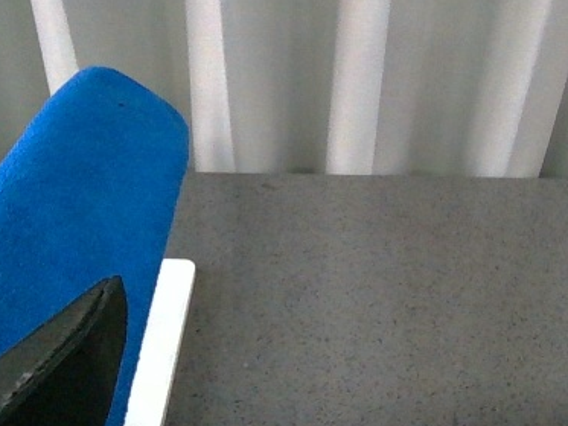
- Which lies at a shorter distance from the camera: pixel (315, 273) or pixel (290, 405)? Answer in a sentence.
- The closer one is pixel (290, 405).
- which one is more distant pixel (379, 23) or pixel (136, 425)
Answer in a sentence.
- I think pixel (379, 23).
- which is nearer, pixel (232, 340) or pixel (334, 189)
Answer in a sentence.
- It's pixel (232, 340).
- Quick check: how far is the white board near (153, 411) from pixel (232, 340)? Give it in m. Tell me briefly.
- Best guess: 0.081 m.
